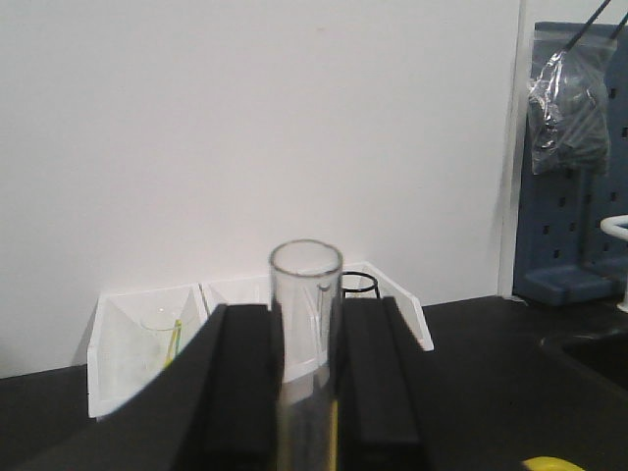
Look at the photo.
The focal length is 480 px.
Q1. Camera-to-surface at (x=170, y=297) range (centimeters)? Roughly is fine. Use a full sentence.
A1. The camera is separated from the surface at (x=170, y=297) by 80 centimetres.

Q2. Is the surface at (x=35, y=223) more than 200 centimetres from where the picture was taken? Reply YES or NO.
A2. NO

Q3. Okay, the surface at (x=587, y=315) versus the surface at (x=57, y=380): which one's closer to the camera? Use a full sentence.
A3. For the surface at (x=587, y=315) versus the surface at (x=57, y=380), closer to the camera is the surface at (x=57, y=380).

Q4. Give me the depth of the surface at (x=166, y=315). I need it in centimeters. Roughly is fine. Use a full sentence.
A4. The distance between the lens and the surface at (x=166, y=315) is 79 centimetres.

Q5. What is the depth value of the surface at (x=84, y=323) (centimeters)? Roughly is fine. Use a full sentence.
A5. The image puts the surface at (x=84, y=323) at a depth of 78 centimetres.

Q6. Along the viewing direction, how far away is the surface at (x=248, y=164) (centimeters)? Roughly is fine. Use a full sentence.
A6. The surface at (x=248, y=164) appears at a camera distance of 81 centimetres.

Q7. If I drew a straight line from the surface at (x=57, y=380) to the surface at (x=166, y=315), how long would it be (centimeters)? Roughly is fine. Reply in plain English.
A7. Straight-line distance, the surface at (x=57, y=380) to the surface at (x=166, y=315): 18 centimetres.

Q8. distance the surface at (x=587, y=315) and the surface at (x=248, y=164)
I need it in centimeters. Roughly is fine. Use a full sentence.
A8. From the surface at (x=587, y=315) to the surface at (x=248, y=164) it is 70 centimetres.

